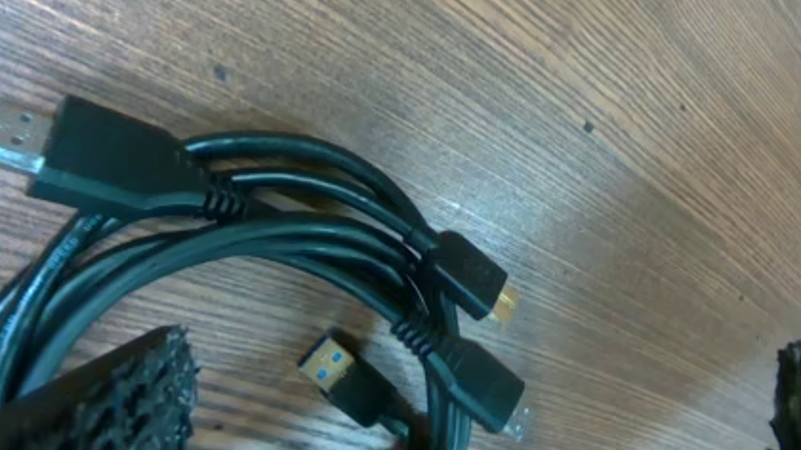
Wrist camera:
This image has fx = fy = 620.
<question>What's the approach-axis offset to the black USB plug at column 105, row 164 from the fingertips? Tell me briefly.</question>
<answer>The black USB plug at column 105, row 164: 1.4 in.</answer>
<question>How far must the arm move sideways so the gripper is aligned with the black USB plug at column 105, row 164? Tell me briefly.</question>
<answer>Just about 3.0 in to the left.</answer>
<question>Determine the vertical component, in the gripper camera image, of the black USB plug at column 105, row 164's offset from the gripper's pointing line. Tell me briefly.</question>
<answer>Around 0.6 in up, I think.</answer>
